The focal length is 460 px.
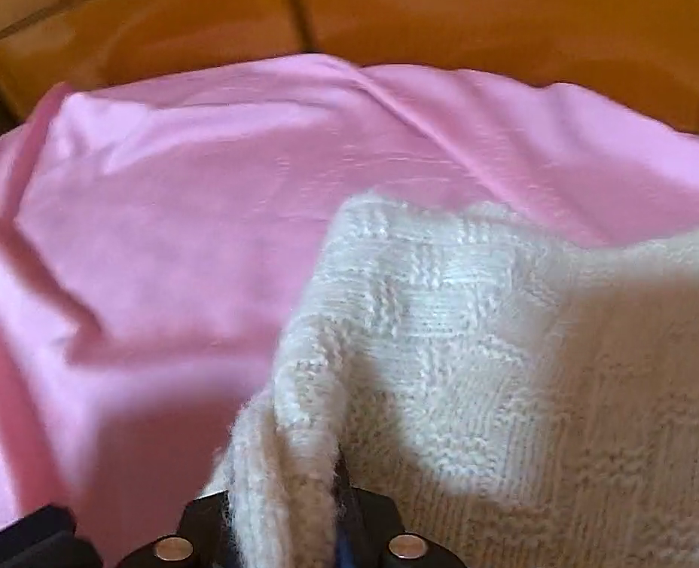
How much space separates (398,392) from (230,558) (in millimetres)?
69

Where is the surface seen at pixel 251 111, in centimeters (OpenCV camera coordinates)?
(-8.0, -15.0, 37.4)

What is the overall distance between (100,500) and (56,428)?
0.060m

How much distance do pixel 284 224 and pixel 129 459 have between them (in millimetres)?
165

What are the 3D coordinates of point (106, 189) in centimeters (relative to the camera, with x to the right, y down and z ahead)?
(-20.8, -8.9, 36.1)

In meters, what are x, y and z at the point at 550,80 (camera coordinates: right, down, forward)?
(0.180, -0.181, 0.352)

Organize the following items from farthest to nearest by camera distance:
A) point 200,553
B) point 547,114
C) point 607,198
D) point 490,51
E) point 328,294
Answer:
point 490,51 > point 547,114 > point 607,198 > point 328,294 > point 200,553

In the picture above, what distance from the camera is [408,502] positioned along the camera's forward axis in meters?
0.111

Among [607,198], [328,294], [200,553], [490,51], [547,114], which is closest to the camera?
[200,553]

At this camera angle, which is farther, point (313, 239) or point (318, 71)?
point (318, 71)

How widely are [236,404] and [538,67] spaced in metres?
0.361

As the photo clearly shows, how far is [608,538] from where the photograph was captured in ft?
0.304

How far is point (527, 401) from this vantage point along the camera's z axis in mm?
120

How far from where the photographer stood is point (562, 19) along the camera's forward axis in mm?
302

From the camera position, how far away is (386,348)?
0.136m

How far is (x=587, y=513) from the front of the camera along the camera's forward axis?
98 mm

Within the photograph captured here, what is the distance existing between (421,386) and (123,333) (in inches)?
8.09

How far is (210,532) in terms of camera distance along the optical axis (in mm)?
76

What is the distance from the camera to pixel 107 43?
22.12 inches

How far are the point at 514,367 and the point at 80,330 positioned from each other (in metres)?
0.262

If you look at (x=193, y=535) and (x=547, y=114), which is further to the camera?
(x=547, y=114)

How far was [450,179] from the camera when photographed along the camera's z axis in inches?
11.10

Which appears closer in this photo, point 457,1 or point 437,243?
point 437,243
